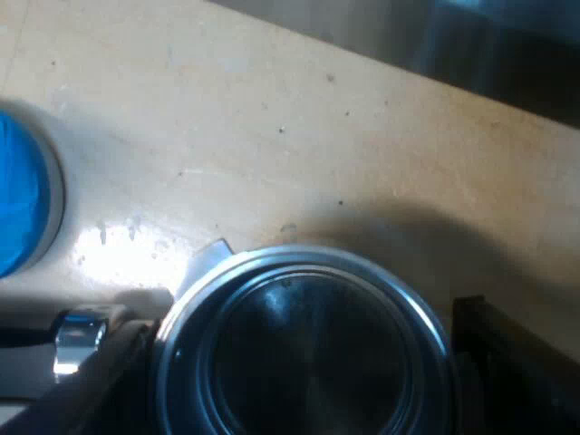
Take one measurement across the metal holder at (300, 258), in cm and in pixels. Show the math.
Actual size ≈ 5.5 cm
Edge pixels: (156, 339), (448, 339)
Apparent size = 448 - 156 = 292 px
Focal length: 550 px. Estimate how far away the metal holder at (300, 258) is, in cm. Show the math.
Depth = focal length × actual size / apparent size = 550 × 5.5 / 292 = 10.4 cm
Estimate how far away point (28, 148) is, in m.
0.145
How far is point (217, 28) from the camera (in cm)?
14.3
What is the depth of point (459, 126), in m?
0.134
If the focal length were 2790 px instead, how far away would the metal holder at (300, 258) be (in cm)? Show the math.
Depth = focal length × actual size / apparent size = 2790 × 5.5 / 292 = 52.6 cm
